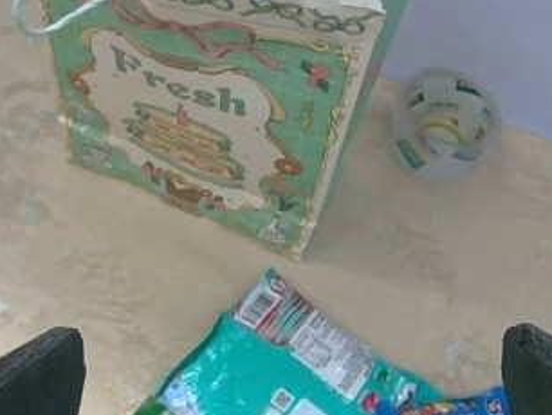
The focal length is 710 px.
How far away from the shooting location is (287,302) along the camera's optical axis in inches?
20.23

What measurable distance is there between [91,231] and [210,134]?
14.9 cm

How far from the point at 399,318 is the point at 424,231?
0.088m

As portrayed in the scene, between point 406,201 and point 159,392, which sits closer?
point 159,392

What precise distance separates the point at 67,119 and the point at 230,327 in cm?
19.8

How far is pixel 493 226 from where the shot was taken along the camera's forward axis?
2.031 feet

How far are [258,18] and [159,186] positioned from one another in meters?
0.230

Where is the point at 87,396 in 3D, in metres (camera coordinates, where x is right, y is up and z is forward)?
(-0.130, -0.130, 0.483)

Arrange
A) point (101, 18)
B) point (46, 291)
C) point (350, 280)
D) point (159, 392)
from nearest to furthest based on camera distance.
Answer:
point (101, 18) < point (159, 392) < point (46, 291) < point (350, 280)

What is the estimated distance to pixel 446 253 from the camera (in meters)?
0.595

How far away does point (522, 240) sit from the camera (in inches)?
24.22

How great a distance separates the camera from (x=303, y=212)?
51.0cm

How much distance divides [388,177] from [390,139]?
35mm

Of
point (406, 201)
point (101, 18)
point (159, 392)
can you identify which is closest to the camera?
point (101, 18)

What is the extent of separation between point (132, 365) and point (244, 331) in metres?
0.084

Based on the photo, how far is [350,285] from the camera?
1.848ft

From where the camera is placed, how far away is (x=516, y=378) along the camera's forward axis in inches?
5.46

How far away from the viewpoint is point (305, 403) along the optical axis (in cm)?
47.3

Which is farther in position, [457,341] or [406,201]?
[406,201]

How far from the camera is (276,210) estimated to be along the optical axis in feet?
1.703

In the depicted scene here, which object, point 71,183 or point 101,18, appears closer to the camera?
point 101,18

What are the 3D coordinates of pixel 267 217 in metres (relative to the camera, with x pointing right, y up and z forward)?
(-0.006, -0.008, 0.533)

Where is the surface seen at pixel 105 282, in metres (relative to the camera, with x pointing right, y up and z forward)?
(-0.127, -0.057, 0.531)
